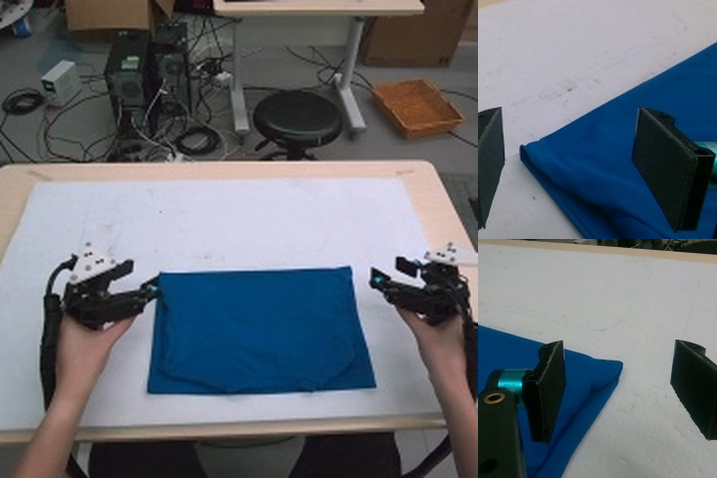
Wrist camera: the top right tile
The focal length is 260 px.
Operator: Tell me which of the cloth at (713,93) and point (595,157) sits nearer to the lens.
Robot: Point (595,157)
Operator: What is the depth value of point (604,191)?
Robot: Around 17.2 cm
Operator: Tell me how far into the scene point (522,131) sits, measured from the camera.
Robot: Around 20.3 cm
